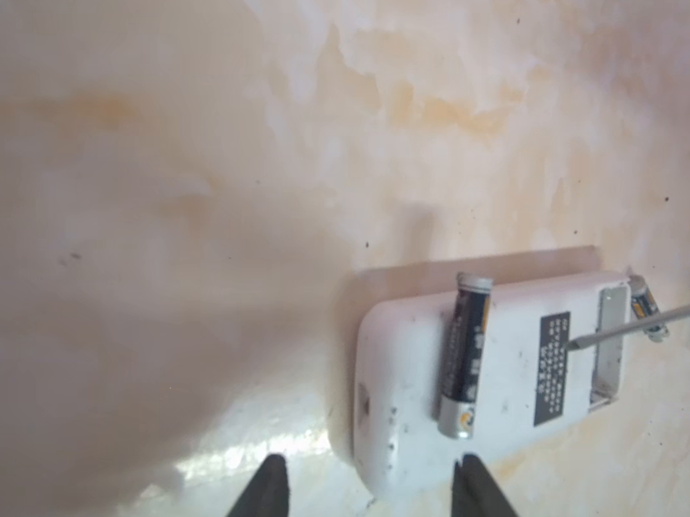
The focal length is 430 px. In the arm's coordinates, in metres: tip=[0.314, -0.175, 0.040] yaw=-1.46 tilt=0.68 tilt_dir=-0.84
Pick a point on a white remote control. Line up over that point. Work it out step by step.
White remote control: pixel (515, 383)
Where the gripper would land: (300, 417)
Error right in the image ≈ 0.069 m
Error up in the image ≈ -0.001 m
Image right, in the arm's axes = (cos(yaw), sin(yaw)) = (cos(-1.46), sin(-1.46)) = (0.111, -0.994)
Image up, in the arm's axes = (-sin(yaw), cos(yaw)) = (0.994, 0.111)
Move = error right * image right + error up * image up = 0.069 * (0.111, -0.994) + (-0.001) * (0.994, 0.111) = (0.007, -0.069) m
New position = tip + move = (0.314, -0.175) + (0.007, -0.069) = (0.321, -0.244) m
Length of the move = sqrt(0.007^2 + (-0.069)^2) = 0.069 m
Already lined up (within 0.02 m)? 0.069 >= 0.02, so no
